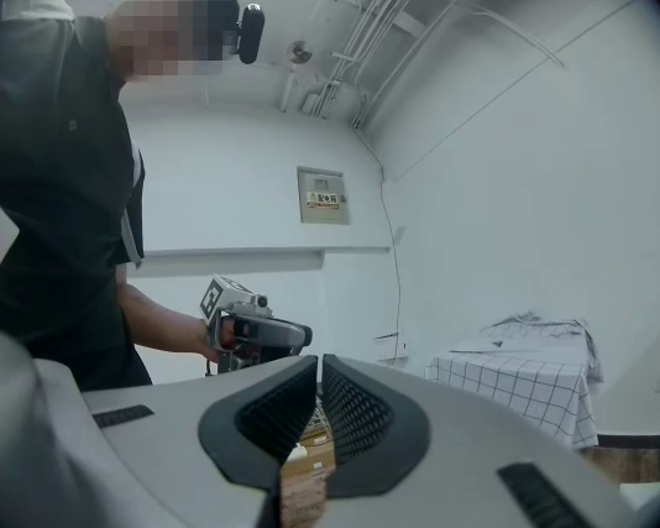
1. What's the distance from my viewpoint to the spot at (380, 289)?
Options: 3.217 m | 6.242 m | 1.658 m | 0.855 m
1.658 m
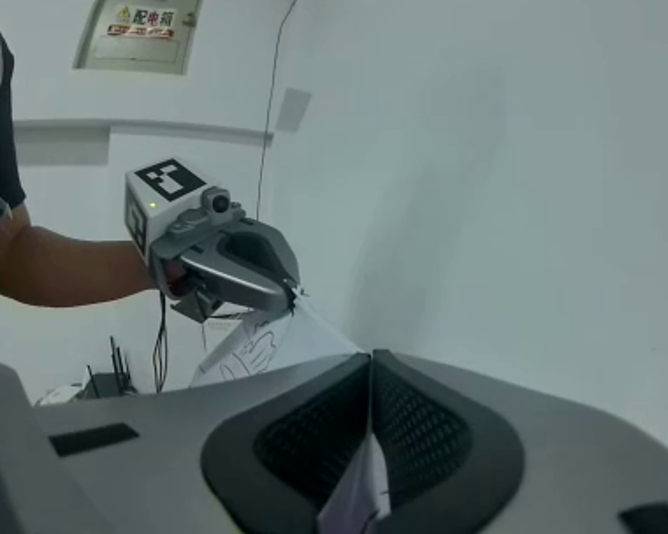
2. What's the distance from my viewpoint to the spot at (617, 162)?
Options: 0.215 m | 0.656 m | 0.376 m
0.215 m
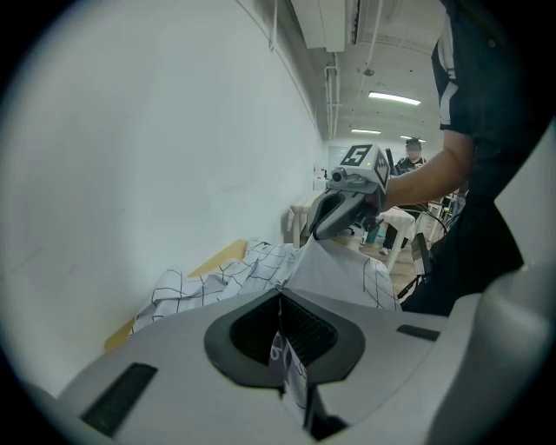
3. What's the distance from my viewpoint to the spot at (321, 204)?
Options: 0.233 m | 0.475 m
0.233 m
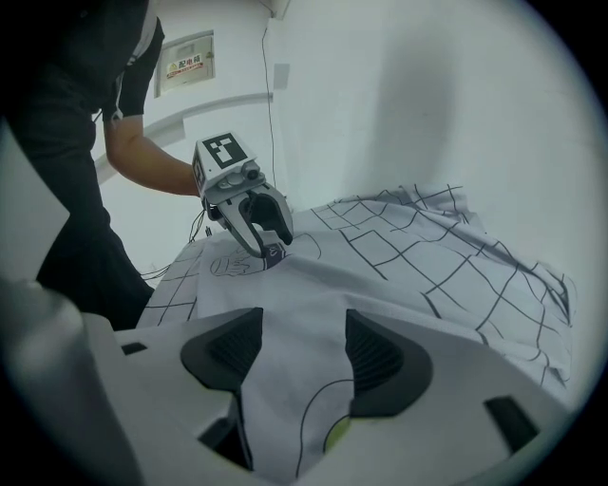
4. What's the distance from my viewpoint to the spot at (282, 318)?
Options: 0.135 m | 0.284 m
0.135 m
